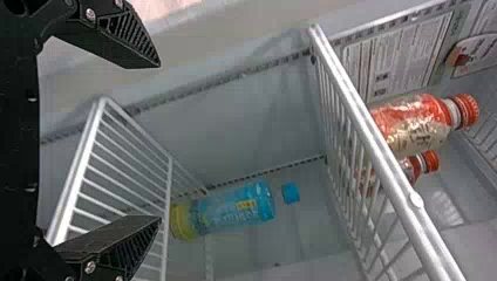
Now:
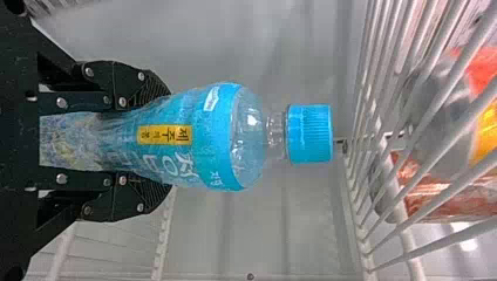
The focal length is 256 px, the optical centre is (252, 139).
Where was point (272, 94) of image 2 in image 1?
[271, 134]
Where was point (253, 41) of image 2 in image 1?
[256, 108]
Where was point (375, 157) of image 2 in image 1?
[339, 163]
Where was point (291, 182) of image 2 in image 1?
hidden
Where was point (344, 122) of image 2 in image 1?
[321, 144]
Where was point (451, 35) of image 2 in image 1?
[367, 87]
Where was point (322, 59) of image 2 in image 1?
[298, 110]
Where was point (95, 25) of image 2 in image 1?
[163, 115]
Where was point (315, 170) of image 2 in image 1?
[309, 180]
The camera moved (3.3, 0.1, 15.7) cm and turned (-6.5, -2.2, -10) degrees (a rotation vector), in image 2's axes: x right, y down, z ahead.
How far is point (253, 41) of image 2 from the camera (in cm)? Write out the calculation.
In image 1: (256, 108)
Lens distortion: small
Without the rotation = (256, 108) rotated by (6.5, 2.2, 10) degrees = (274, 80)
Disparity in y = 80 - 41 = 39 px
Pixels from centre = 80 - 139 = -59 px
Depth = (focal length * move down - pixels from centre * move ahead) / disparity = (256 * 0.1 - (-59) * 15.7) / 39 = (25.6 - (-926.3)) / 39 = 951.9 / 39 = 24.4 cm
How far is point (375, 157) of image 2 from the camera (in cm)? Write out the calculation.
In image 1: (339, 163)
Lens distortion: small
Without the rotation = (339, 163) rotated by (6.5, 2.2, 10) degrees = (346, 150)
Disparity in x = 346 - 375 = -29 px
Pixels from centre = 346 - 252 = 94 px
Depth = (focal length * move right - pixels from centre * move ahead) / disparity = (256 * 3.3 - 94 * 15.7) / (-29) = (844.8 - 1475.8) / (-29) = -631 / (-29) = 21.8 cm
